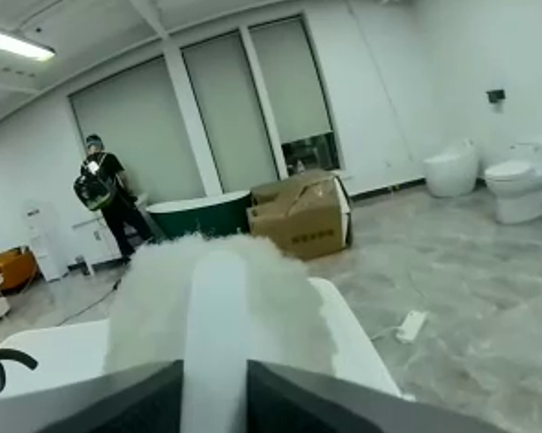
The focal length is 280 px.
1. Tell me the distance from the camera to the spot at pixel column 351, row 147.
11.7 feet from the camera.
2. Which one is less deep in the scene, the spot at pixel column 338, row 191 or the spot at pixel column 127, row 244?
Looks like the spot at pixel column 338, row 191.
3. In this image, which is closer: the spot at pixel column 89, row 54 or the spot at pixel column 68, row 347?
The spot at pixel column 68, row 347.
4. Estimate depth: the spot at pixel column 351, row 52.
It's roughly 10.9 feet from the lens.
